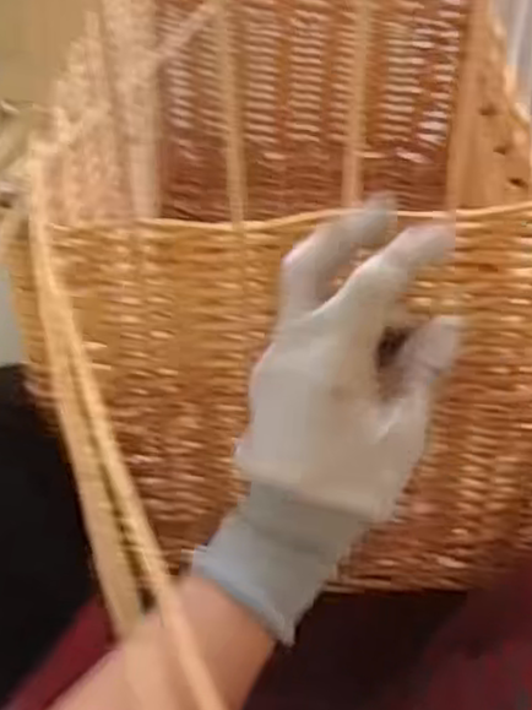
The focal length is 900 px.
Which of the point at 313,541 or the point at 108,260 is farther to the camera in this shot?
the point at 108,260

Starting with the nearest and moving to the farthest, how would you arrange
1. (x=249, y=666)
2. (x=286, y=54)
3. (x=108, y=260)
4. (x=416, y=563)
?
1. (x=249, y=666)
2. (x=108, y=260)
3. (x=416, y=563)
4. (x=286, y=54)

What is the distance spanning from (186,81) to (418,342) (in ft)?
2.071

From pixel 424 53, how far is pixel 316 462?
26.08 inches

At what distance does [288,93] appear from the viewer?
0.970 m

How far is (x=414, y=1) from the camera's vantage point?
905mm

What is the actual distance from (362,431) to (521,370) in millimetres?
172

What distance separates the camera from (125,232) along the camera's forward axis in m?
0.455

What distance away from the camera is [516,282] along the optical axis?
48.1 cm

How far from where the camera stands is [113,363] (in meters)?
0.517

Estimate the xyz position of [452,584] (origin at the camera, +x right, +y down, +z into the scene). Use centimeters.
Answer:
(13.5, 16.3, 66.3)

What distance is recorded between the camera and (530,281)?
1.575ft

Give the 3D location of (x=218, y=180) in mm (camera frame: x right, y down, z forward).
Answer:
(-55, -204, 1042)

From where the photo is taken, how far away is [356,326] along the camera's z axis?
39.9cm

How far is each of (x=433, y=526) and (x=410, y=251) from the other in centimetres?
28.4

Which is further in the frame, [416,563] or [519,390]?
[416,563]

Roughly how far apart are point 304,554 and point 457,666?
0.794ft

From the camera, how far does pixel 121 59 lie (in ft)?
2.347

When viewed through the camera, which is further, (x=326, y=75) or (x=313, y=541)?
(x=326, y=75)

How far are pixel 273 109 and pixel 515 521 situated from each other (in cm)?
54.6

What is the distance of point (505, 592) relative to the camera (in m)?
0.594

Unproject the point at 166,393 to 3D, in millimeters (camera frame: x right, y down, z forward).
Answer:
(-57, 21, 531)

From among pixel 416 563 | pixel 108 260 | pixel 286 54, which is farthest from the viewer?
pixel 286 54
